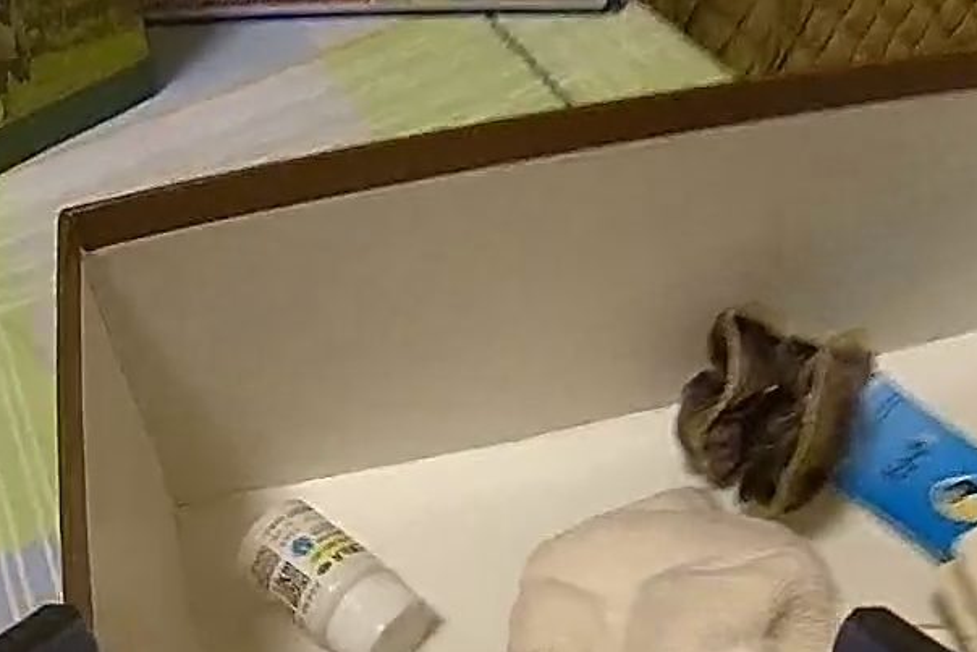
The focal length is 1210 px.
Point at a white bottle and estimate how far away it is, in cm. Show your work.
Position in the image: (298, 557)
Edge pixels: (301, 625), (366, 551)
Apparent size = sqrt((366 - 301)**2 + (625 - 551)**2) = 98 px
True size ~ 2.6 cm
Depth = focal length * true size / apparent size = 1210 * 2.6 / 98 = 32.1 cm
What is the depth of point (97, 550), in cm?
21.6
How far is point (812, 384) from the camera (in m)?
0.300
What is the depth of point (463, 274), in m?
0.304
